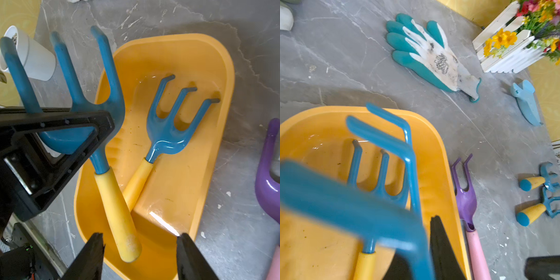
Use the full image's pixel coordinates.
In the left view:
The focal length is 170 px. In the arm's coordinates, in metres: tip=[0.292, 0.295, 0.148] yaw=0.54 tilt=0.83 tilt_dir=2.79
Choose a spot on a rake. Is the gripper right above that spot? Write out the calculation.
Rake: at (114, 200)
Where the gripper would land: (203, 204)
Gap right in the image: about -0.048 m
Gap up in the image: about 0.013 m
Image right, in the arm's axes = (cos(yaw), sin(yaw)) = (cos(0.54), sin(0.54)) = (0.858, 0.514)
Image up, in the arm's axes = (-sin(yaw), cos(yaw)) = (-0.514, 0.858)
Move = gap right * image right + gap up * image up = -0.048 * (0.858, 0.514) + 0.013 * (-0.514, 0.858) = (-0.048, -0.014) m
New position = tip + move = (0.292, 0.295) + (-0.048, -0.014) = (0.244, 0.281) m
Distance to move = sqrt((-0.048)^2 + (-0.014)^2) = 0.050 m
Lined up (within 0.02 m)? 0.050 >= 0.02, so no
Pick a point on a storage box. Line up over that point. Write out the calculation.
Storage box: at (192, 39)
Where the gripper would land: (203, 204)
Gap right in the image: about 0.014 m (measured parallel to the ground, though from here the point appears left of the landing spot)
Gap up in the image: about 0.154 m
Image right, in the arm's axes = (cos(yaw), sin(yaw)) = (cos(0.54), sin(0.54)) = (0.858, 0.514)
Image up, in the arm's axes = (-sin(yaw), cos(yaw)) = (-0.514, 0.858)
Move = gap right * image right + gap up * image up = 0.014 * (0.858, 0.514) + 0.154 * (-0.514, 0.858) = (-0.067, 0.139) m
New position = tip + move = (0.292, 0.295) + (-0.067, 0.139) = (0.225, 0.434) m
Distance to move = sqrt((-0.067)^2 + 0.139^2) = 0.154 m
Lined up to begin with (within 0.02 m)? 0.154 >= 0.02, so no
